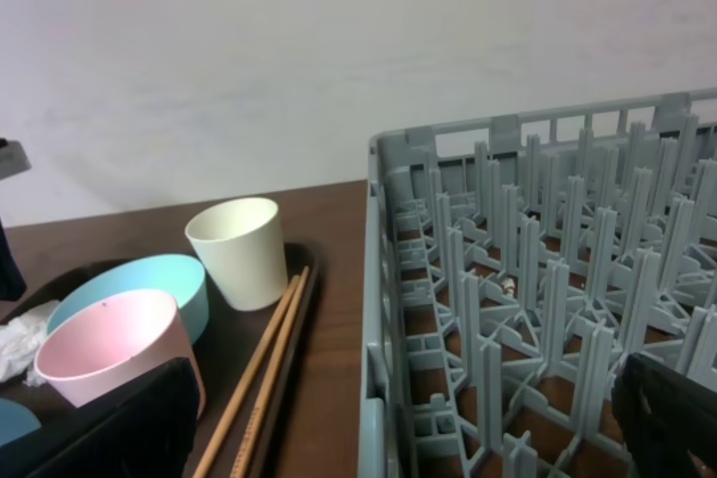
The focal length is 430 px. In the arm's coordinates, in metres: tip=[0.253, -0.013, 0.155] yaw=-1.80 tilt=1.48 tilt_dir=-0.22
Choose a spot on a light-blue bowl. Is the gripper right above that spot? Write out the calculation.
Light-blue bowl: pixel (171, 272)
Going straight down, the gripper lands: below the image
Error right in the image ≈ -0.226 m
Error up in the image ≈ 0.255 m
Image right, in the arm's axes = (cos(yaw), sin(yaw)) = (cos(-1.80), sin(-1.80)) = (-0.227, -0.974)
Image up, in the arm's axes = (-sin(yaw), cos(yaw)) = (0.974, -0.227)
Move = error right · image right + error up · image up = -0.226 · (-0.227, -0.974) + 0.255 · (0.974, -0.227) = (0.300, 0.162) m
Target = tip + move = (0.253, -0.013) + (0.300, 0.162) = (0.553, 0.149) m
Distance to move = √(0.300² + 0.162²) = 0.341 m
Lined up (within 0.02 m)? 0.341 ≥ 0.02, so no
